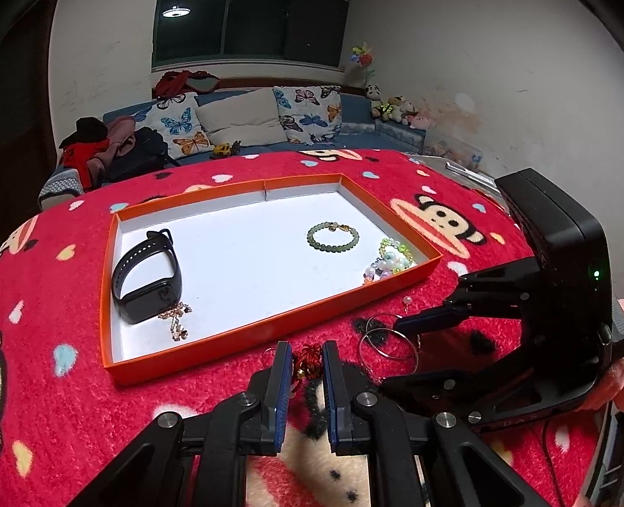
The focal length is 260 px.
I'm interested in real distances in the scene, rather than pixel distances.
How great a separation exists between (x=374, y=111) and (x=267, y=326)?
8.218 ft

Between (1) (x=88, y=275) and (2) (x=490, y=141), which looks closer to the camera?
(1) (x=88, y=275)

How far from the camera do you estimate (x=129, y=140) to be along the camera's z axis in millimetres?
1067

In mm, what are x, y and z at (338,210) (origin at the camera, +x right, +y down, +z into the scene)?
(34, -55, 331)

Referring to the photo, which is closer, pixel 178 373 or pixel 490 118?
pixel 178 373

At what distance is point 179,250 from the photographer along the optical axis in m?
0.233

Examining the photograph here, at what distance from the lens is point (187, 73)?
1360 mm

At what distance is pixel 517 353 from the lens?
10.4 cm

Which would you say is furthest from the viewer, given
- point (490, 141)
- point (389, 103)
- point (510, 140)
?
point (389, 103)

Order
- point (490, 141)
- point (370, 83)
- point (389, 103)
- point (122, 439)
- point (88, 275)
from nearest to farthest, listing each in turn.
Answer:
point (122, 439) → point (88, 275) → point (490, 141) → point (389, 103) → point (370, 83)

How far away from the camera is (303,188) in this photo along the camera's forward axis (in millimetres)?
342

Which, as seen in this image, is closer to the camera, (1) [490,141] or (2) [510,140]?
(2) [510,140]

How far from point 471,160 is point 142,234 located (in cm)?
203.1

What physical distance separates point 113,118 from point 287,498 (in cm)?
189.2

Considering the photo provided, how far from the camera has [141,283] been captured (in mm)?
194

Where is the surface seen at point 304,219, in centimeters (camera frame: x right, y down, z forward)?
(-0.8, -4.0, 30.3)

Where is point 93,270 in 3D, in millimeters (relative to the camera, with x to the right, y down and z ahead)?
(-226, 11, 199)

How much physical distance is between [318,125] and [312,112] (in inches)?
4.72

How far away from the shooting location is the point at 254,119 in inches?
62.95

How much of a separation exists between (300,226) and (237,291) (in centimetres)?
11.5

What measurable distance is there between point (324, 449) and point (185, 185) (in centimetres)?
37.1

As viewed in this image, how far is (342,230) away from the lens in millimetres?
298

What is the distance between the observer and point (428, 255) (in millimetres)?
258
